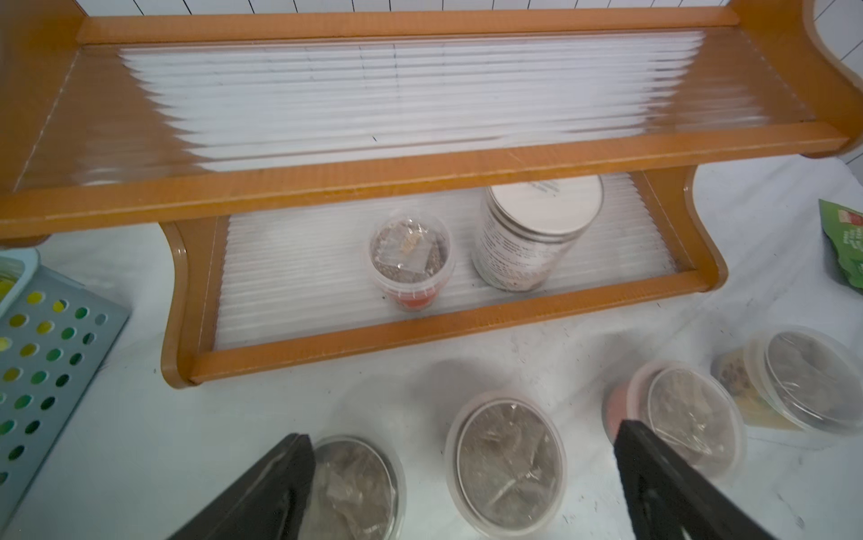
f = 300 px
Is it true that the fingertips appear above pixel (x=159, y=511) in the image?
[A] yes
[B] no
A
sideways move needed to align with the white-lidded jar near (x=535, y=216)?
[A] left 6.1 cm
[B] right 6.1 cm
B
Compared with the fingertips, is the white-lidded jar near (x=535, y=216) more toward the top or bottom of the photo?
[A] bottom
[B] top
B
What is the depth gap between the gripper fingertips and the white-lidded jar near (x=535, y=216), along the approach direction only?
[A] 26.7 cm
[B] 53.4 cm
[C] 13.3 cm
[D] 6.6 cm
C
